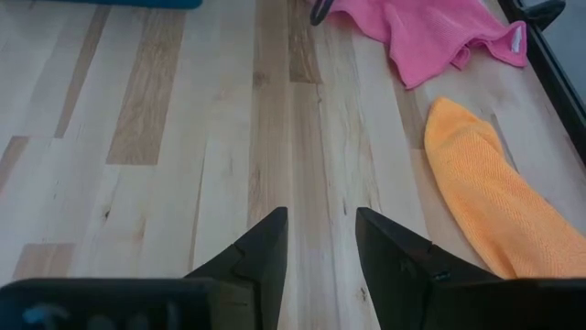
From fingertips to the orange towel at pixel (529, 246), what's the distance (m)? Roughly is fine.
0.25 m

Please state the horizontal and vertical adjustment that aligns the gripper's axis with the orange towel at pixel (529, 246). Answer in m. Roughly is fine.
0.19 m to the right and 0.10 m down

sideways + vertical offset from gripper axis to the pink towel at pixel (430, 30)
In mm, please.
178 mm to the right and 89 mm up

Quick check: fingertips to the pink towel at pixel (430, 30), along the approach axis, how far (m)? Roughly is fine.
0.35 m

